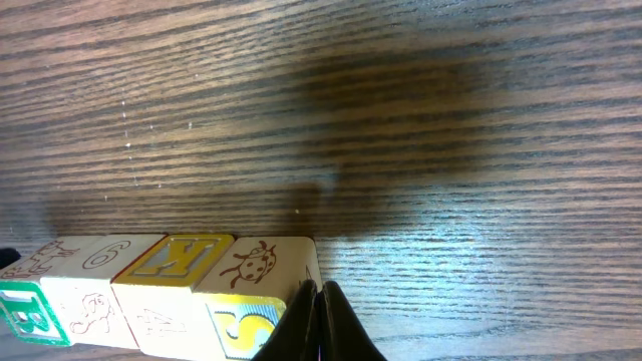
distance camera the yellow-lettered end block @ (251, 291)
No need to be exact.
It's roughly 91 mm from the lens.
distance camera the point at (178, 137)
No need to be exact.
It's roughly 111 mm from the lens.
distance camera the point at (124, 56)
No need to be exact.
It's roughly 104 mm from the lens.
